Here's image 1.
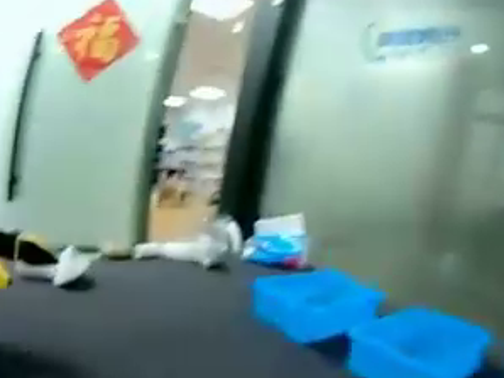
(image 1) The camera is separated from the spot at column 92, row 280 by 53 centimetres.
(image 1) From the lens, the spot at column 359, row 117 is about 73 centimetres away.
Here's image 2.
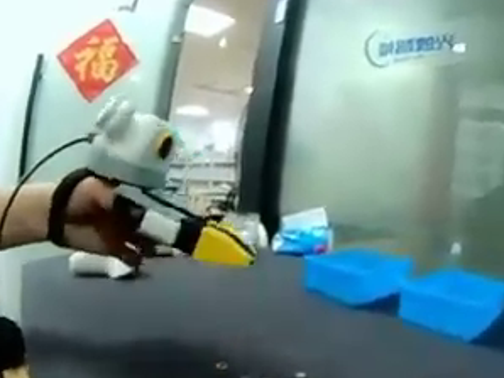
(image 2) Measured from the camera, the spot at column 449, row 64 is 65 centimetres away.
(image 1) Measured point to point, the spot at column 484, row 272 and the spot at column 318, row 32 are 71 centimetres apart.
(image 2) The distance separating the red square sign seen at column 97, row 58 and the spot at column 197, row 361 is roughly 176 centimetres.
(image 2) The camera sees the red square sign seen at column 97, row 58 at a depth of 164 centimetres.
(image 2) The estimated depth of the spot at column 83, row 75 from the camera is 162 centimetres.
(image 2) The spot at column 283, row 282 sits 60 centimetres from the camera.
